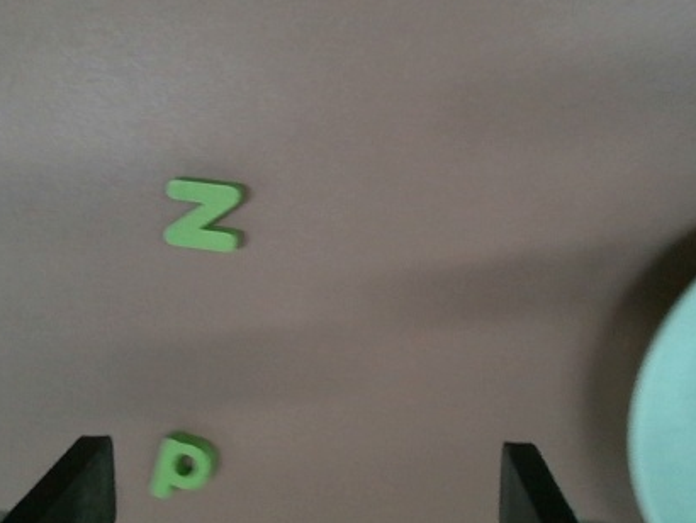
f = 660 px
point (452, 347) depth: 298 millimetres
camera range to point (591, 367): 294 millimetres
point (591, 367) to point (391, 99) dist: 148 millimetres
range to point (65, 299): 309 millimetres
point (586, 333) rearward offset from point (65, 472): 158 millimetres
